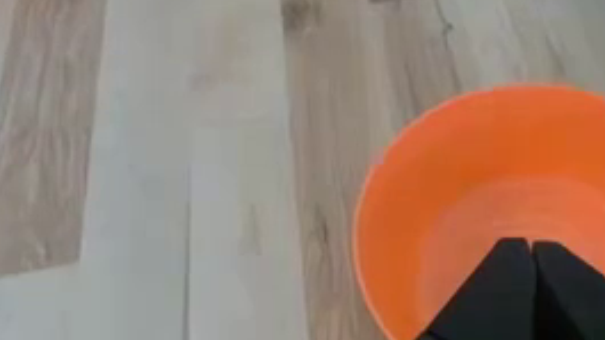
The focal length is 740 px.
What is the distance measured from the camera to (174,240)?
1.025ft

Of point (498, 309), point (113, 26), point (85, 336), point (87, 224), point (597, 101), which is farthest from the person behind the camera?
point (113, 26)

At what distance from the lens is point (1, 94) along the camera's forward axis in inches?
14.81

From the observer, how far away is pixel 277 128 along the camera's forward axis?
33.3 cm

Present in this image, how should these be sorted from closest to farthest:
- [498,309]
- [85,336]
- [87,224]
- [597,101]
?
[498,309], [597,101], [85,336], [87,224]

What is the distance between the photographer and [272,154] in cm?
32.5

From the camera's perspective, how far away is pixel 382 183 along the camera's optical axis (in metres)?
0.26

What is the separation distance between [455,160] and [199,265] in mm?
107

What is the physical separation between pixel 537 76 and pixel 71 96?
21.3cm

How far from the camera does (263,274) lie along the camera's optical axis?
0.29 m

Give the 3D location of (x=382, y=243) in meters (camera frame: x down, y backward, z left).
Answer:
(0.026, -0.263, -0.029)

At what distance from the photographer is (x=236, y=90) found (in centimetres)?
35.0

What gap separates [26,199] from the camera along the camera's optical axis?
339 mm

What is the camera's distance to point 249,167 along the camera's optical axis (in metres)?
0.32

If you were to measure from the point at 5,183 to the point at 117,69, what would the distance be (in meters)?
0.07

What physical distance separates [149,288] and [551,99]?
0.551 feet

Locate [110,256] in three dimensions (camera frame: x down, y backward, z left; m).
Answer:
(0.034, -0.314, 0.073)

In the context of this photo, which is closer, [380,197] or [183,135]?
[380,197]

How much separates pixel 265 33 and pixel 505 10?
0.12 meters

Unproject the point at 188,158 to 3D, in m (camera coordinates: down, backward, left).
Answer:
(-0.005, -0.334, 0.046)

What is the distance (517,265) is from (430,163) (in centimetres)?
18.2

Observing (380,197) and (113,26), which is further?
(113,26)

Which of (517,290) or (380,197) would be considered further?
(380,197)
